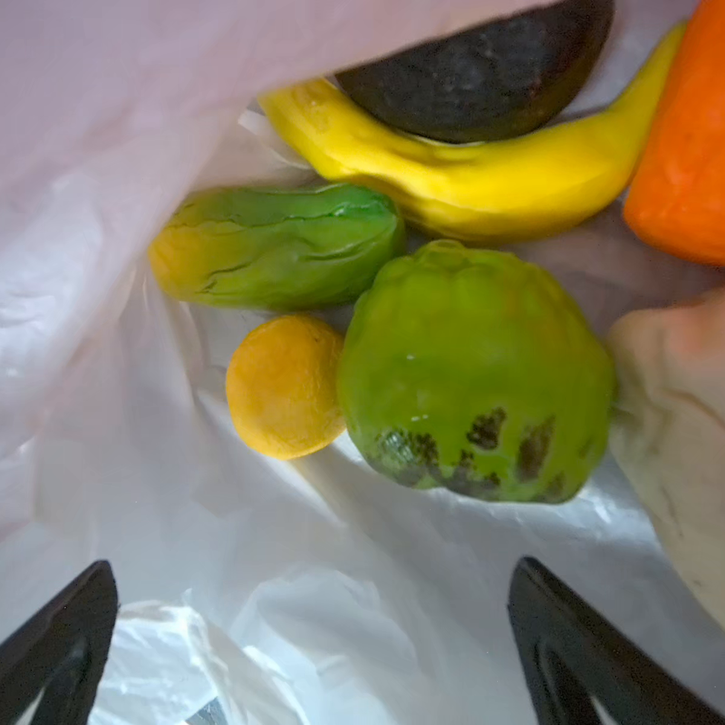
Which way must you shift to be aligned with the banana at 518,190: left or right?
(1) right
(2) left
1

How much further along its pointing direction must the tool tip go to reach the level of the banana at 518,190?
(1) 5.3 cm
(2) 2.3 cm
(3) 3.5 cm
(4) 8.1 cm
4

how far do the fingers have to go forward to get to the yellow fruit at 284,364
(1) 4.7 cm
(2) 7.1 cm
2

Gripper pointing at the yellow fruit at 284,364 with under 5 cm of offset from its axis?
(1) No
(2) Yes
2

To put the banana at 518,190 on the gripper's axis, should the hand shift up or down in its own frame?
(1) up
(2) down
1

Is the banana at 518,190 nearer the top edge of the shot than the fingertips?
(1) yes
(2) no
1

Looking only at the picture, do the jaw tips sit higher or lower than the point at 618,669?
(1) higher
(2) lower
1

